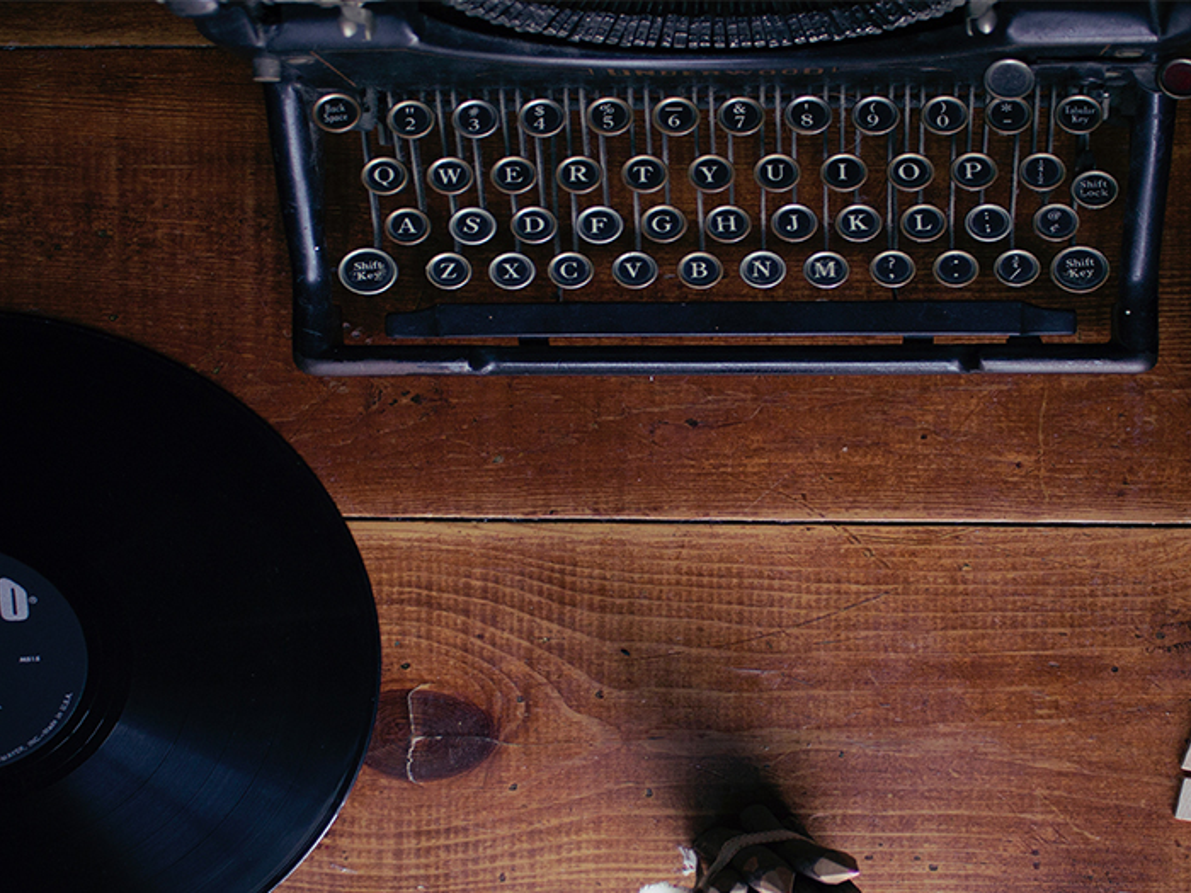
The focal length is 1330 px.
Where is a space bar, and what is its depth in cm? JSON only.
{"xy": [740, 320], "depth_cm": 42.8}
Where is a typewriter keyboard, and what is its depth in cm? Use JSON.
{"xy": [722, 198], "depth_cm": 46.1}
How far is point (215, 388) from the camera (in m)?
0.447
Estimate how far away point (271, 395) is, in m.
0.459
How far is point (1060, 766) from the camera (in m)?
0.460
